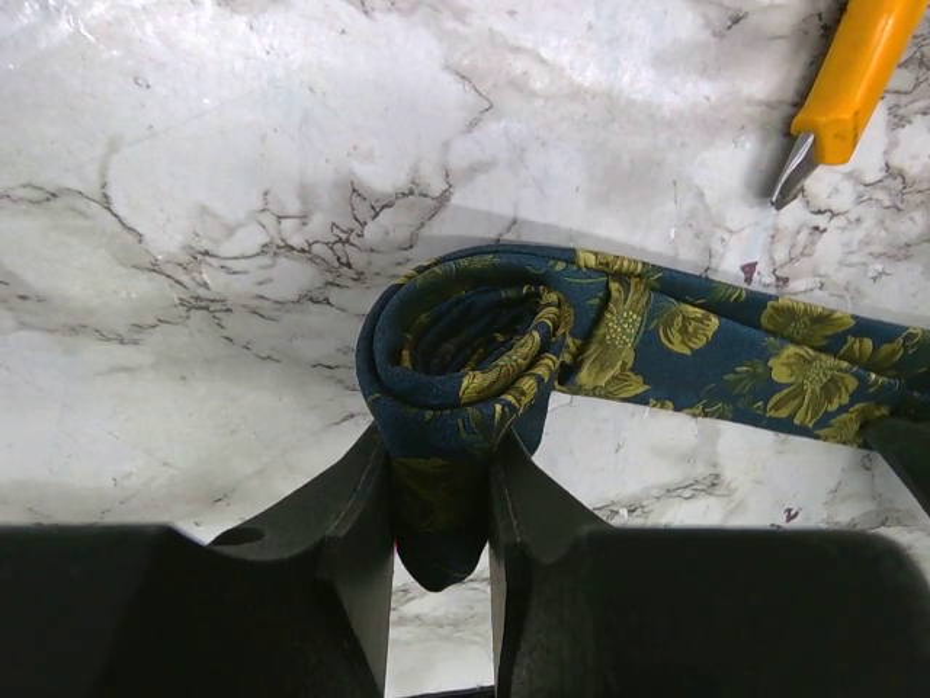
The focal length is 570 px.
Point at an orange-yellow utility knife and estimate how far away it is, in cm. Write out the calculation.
Location: (876, 29)
Endpoints: (814, 85), (871, 114)
Apparent size = √((871 - 814)² + (114 - 85)²) = 64 px
Physical size ≈ 2.0 cm
Distance from the camera = focal length · physical size / apparent size = 570 · 2.0 / 64 = 17.8 cm
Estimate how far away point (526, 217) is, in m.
0.184
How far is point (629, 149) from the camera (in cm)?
18.4
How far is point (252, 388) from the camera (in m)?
0.183
